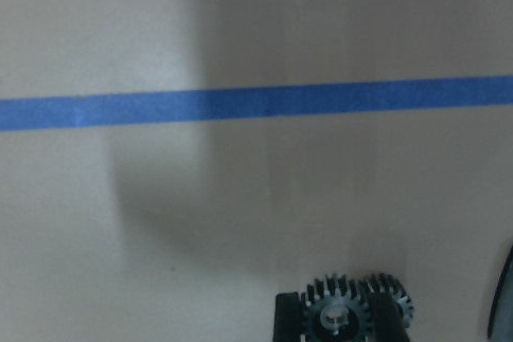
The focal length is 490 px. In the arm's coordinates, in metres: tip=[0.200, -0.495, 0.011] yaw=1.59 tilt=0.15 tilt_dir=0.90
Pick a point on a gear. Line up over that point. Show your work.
Gear: pixel (336, 309)
Where the gripper would land: (333, 324)
Offset right in the image ≈ 0.000 m
Offset up in the image ≈ 0.008 m
Image right, in the arm's axes = (cos(yaw), sin(yaw)) = (cos(1.59), sin(1.59)) = (-0.019, 1.000)
Image up, in the arm's axes = (-sin(yaw), cos(yaw)) = (-1.000, -0.019)
Move = offset right × image right + offset up × image up = 0.000 × (-0.019, 1.000) + 0.008 × (-1.000, -0.019) = (-0.008, 0.000) m
Target = tip + move = (0.200, -0.495) + (-0.008, 0.000) = (0.192, -0.495) m
Distance to move = √((-0.008)² + 0.000²) = 0.008 m
Lined up to begin with (within 0.02 m)? 0.008 < 0.02, so yes
